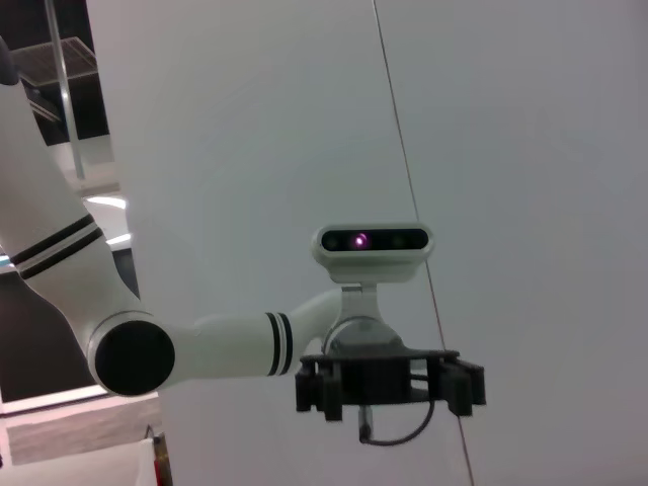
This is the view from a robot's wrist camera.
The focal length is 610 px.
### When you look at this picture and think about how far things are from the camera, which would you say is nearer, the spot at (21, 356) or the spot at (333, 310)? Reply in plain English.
The spot at (333, 310) is in front.

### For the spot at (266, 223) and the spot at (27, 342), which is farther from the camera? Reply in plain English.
The spot at (27, 342) is the more distant one.

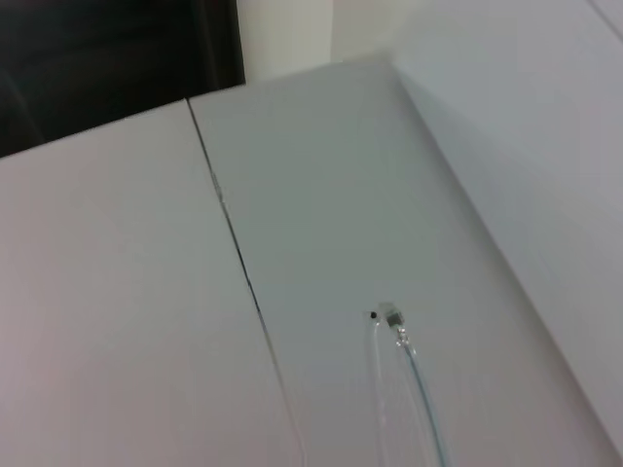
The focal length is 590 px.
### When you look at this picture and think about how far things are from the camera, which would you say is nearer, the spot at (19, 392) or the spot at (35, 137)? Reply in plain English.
The spot at (19, 392) is in front.

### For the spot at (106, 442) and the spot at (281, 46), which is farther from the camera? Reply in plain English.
The spot at (281, 46) is the more distant one.

